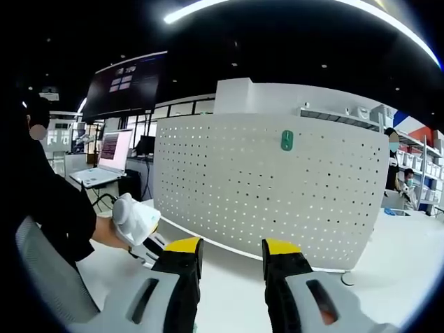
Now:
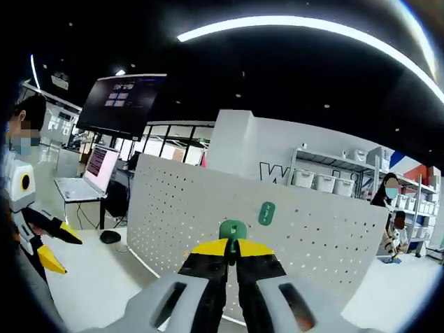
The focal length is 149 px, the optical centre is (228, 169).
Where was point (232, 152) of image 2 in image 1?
hidden
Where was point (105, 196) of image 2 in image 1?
[125, 174]
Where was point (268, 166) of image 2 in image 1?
hidden
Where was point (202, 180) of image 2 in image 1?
[225, 124]
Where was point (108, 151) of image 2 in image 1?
[120, 133]
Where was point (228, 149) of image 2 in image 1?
hidden
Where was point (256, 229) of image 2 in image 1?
[281, 156]
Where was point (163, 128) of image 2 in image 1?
[164, 109]
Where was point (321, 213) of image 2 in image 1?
[332, 137]
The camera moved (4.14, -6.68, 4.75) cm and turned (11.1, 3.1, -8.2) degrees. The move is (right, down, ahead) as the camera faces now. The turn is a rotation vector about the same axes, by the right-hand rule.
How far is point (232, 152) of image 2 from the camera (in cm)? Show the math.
Same point in image 1: hidden, so can't triangulate
Depth: about 285.0 cm
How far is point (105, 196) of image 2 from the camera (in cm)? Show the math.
Same point in image 1: (125, 174)
Lens distortion: too large to triangulate
Depth: about 53.7 cm
